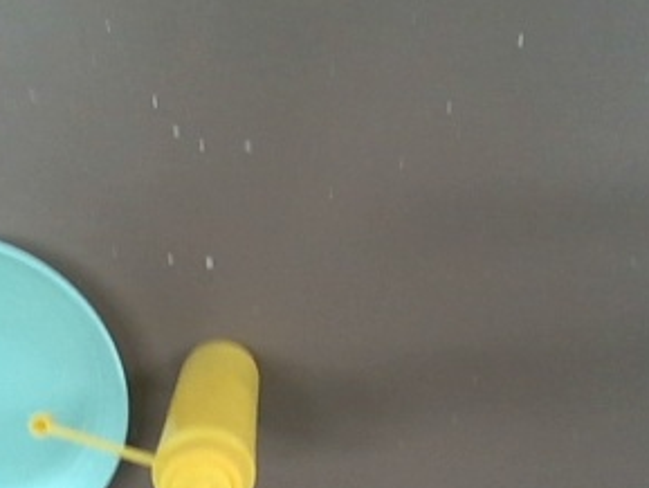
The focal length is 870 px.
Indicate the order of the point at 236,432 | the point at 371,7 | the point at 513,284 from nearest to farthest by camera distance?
the point at 236,432 → the point at 371,7 → the point at 513,284

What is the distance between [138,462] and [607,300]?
308 mm

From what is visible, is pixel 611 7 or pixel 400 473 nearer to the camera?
pixel 611 7

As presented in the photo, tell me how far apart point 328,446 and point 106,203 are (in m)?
0.20

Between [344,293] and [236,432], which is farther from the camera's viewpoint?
[344,293]

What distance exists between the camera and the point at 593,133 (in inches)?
20.18

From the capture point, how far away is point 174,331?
52.3 cm

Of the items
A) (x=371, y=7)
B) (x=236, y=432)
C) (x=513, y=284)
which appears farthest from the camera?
(x=513, y=284)

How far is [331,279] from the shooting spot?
0.52m

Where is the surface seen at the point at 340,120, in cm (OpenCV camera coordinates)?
(0.9, -6.8, 50.4)

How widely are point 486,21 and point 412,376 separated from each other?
0.689 ft

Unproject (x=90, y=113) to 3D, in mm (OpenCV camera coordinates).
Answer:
(-131, -72, 497)

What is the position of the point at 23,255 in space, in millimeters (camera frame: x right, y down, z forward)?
(-167, 7, 481)

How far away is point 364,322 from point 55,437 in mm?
205

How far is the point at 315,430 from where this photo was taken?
21.21 inches

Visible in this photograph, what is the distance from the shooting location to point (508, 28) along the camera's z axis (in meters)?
0.50

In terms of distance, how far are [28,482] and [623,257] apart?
15.44 inches

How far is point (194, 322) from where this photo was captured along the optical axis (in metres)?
0.52

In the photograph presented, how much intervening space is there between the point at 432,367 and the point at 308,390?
0.08m

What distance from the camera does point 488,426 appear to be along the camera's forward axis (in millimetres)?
543

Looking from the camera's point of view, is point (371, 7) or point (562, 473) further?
point (562, 473)

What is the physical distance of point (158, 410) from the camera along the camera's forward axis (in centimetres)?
53.2

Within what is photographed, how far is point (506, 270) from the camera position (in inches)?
20.66
